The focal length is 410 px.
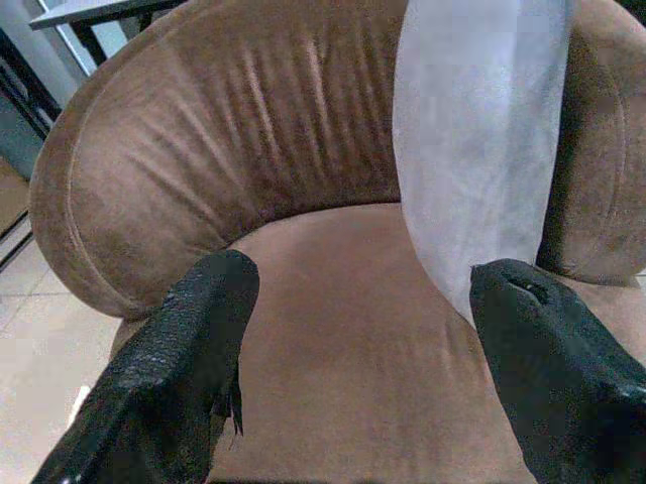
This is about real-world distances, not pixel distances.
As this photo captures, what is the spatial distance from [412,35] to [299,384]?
1.379ft

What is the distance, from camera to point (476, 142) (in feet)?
1.305

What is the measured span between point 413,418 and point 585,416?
440 mm

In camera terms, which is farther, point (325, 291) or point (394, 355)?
point (325, 291)

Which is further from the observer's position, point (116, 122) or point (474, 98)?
point (116, 122)

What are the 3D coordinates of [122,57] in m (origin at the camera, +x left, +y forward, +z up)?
(0.322, 0.641, 0.291)

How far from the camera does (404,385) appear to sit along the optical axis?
1.596 ft

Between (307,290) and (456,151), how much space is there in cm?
30.6

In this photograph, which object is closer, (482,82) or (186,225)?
(482,82)

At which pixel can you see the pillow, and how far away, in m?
[474,151], 0.403 m

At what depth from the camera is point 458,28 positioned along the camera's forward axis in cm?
37.7

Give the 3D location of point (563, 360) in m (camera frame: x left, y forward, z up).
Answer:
(-0.039, 0.067, -0.019)

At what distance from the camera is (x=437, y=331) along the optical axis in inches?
20.61

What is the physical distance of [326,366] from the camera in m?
0.519

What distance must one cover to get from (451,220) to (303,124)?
331mm

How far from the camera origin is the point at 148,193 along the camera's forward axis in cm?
63.3

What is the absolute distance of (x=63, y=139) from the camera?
597mm

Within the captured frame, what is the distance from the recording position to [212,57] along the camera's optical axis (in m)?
0.645
